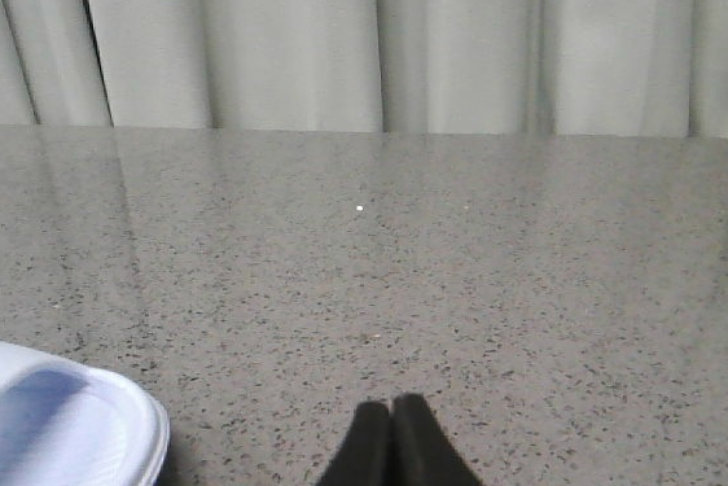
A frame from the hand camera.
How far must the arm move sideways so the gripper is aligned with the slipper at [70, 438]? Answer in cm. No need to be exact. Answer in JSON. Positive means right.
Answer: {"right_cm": -10}
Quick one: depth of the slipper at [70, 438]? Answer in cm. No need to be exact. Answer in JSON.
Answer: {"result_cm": 21}
